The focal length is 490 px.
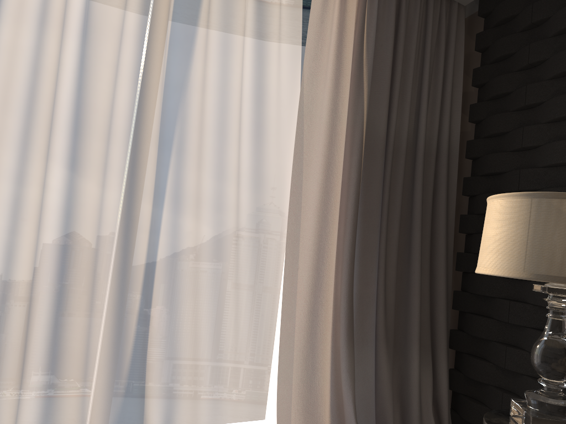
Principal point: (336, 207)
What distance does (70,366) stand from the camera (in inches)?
64.8

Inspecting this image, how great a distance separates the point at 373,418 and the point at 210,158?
137 cm

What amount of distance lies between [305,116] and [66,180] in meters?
1.00

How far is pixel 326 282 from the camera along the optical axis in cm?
216

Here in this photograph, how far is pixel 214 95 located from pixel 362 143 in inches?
27.5

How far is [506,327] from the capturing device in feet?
7.27

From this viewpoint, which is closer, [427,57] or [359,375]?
[359,375]

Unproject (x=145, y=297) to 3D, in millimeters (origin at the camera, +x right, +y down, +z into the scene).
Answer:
(-706, 334, 1798)

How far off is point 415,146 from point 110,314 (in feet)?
5.37

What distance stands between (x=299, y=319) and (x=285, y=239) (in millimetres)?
364

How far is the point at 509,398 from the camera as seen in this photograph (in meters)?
2.10

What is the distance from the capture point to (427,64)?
256cm

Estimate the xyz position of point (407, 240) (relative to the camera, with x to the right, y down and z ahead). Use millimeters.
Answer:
(365, 171, 2493)

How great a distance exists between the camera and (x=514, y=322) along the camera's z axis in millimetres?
2131

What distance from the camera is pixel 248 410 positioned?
2.08 metres

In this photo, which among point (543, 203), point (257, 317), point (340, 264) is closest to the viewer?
point (543, 203)

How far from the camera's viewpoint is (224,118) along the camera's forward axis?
2.01 m

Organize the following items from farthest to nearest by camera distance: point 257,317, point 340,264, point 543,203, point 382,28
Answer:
point 382,28 > point 340,264 > point 257,317 > point 543,203

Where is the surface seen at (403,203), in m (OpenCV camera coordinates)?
(0.35, -0.02, 2.55)

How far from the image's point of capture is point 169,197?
1922 millimetres

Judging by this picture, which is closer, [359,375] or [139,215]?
[139,215]

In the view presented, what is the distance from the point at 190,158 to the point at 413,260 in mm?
1165
